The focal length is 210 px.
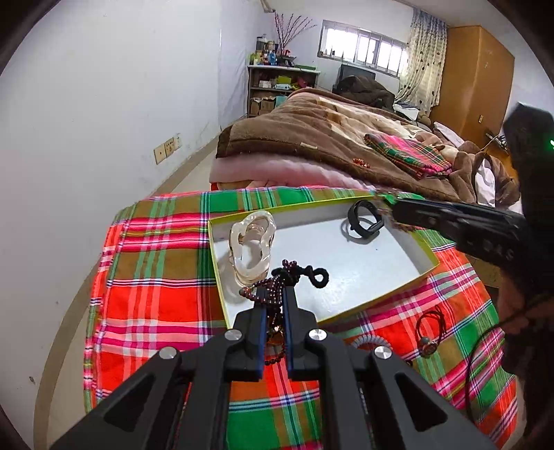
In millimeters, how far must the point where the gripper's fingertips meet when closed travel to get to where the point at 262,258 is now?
81

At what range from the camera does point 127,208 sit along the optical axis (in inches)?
11.62

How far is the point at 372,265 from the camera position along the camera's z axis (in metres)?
0.26

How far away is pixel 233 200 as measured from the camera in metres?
0.32

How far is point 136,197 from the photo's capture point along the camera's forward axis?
0.89m

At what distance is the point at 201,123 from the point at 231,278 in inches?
56.74

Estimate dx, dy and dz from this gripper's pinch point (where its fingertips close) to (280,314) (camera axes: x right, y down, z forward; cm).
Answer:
(0.4, 0.6, -2.2)

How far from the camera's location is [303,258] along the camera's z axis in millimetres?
258

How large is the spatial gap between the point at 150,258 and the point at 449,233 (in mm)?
299

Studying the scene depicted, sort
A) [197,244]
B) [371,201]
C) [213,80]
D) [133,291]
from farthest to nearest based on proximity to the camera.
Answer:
[213,80]
[371,201]
[197,244]
[133,291]

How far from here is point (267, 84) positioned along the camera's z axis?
186.0cm

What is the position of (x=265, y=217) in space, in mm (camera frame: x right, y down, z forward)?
(-10, -23, 249)

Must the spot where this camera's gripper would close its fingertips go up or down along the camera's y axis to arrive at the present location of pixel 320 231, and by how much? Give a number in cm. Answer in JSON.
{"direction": "up", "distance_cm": 4.4}

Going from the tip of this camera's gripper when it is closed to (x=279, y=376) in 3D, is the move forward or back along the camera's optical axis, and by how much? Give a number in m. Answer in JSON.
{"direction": "forward", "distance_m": 0.033}

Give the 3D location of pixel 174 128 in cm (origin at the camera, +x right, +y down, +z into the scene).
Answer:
(-57.7, -63.8, 102.4)

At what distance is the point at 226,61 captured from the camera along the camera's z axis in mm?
1265

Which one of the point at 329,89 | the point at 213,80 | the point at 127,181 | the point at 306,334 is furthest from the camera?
the point at 329,89

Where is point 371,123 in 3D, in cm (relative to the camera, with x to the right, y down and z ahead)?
(51.5, -60.5, 92.1)

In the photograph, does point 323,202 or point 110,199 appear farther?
point 110,199

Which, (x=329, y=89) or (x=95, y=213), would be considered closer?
(x=95, y=213)

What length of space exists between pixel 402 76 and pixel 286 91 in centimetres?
145.3

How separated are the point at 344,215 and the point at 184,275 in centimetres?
24.5

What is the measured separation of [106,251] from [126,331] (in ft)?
0.43

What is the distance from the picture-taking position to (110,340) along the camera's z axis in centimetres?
15.3

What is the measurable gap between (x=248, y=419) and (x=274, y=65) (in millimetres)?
2502

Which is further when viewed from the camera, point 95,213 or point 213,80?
point 213,80

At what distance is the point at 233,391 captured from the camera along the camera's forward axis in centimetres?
14.9
